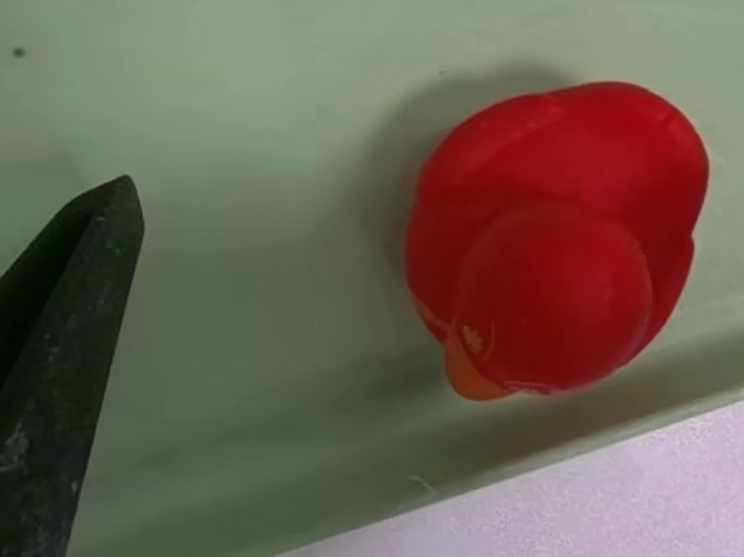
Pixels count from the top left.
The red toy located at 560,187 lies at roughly 5.1 in from the camera.
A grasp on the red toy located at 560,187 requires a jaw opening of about 1.8 in.
